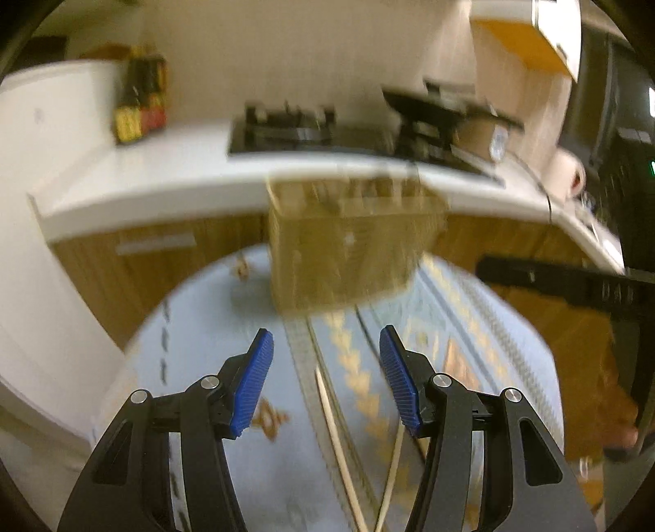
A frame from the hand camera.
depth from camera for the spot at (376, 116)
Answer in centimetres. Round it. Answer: 84 cm
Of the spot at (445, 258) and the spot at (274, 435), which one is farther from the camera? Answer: the spot at (445, 258)
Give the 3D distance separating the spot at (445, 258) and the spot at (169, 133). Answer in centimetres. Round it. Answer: 81 cm
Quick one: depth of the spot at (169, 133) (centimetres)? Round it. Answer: 51 cm
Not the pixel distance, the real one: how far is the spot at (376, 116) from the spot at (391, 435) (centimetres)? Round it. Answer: 100 cm
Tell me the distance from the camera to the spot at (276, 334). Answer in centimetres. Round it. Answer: 27 cm
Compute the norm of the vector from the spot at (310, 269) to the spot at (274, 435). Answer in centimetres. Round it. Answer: 16 cm
